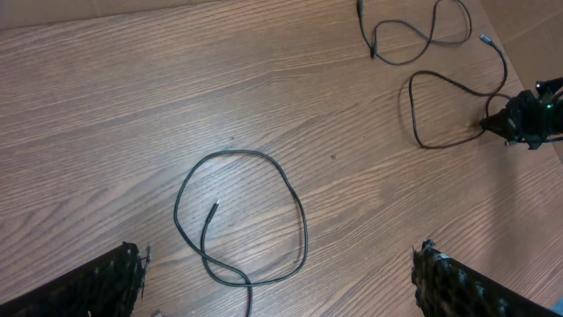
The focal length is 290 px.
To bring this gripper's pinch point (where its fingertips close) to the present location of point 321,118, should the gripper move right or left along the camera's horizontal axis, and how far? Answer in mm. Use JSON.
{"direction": "right", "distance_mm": 71}

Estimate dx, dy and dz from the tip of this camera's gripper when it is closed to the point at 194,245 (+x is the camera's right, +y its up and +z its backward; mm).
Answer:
(-125, -90, -313)

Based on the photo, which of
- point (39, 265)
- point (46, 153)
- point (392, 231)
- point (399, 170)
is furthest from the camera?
point (399, 170)

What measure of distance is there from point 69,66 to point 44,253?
25.5 cm

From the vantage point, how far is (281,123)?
492 millimetres

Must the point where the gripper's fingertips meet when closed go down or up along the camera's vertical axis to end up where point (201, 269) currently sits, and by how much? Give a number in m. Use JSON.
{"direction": "down", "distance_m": 0.124}

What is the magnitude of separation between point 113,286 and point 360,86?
0.55 m

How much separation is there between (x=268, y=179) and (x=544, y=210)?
671mm

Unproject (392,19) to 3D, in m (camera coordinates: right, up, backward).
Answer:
(0.245, 0.311, -0.634)

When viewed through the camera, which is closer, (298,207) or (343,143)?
(298,207)

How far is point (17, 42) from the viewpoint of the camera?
39.0 centimetres

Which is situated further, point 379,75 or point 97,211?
point 379,75

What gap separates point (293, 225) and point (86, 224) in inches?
11.39

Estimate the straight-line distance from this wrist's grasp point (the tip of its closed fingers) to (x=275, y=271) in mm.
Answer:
369

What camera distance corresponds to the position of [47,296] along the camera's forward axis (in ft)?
0.20

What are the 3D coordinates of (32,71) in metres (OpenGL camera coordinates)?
(-0.345, 0.120, -0.389)

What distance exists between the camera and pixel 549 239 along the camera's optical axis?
64.4 centimetres

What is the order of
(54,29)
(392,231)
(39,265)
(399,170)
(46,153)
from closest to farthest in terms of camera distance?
(39,265), (46,153), (54,29), (392,231), (399,170)

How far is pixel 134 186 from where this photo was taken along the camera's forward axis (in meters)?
0.40

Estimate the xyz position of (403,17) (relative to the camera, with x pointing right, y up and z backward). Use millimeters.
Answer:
(274, 323, -646)

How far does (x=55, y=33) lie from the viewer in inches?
16.07

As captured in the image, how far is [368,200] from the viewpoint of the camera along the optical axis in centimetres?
51.5

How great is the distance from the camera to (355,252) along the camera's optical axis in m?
0.49

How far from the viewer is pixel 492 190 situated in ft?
2.04

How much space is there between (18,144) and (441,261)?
48.3cm

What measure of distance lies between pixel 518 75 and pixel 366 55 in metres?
0.46

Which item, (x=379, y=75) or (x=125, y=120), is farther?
(x=379, y=75)
